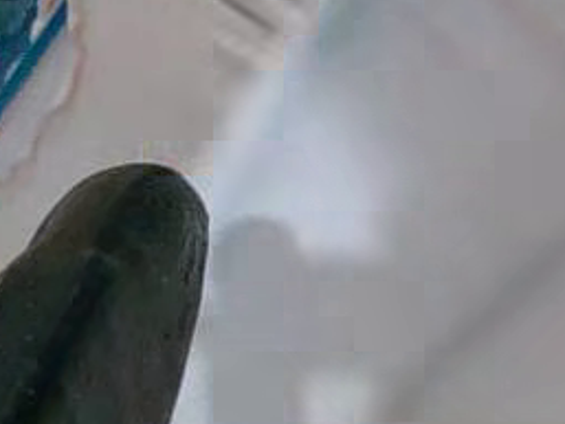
Q: What depth does the camera see the spot at [139, 352] at (inches)? Just the number.
A: 3.3
Q: How far from the spot at [78, 317] is the spot at [139, 352] (inches)? Just the number.
A: 0.5
Q: If I drew a straight line from the spot at [135, 255] to the spot at [163, 356], how long would it be (inches)? Just the number.
A: 0.5
Q: At what distance from the camera does the spot at [31, 310] appear (inches)? Just the number.
A: 2.9
Q: Seen from the camera, which is farther off, the spot at [203, 12] or the spot at [78, 317]?
A: spot at [203, 12]
Q: Say the depth of the spot at [163, 356]. Give it in inches. Just the number.
A: 3.6
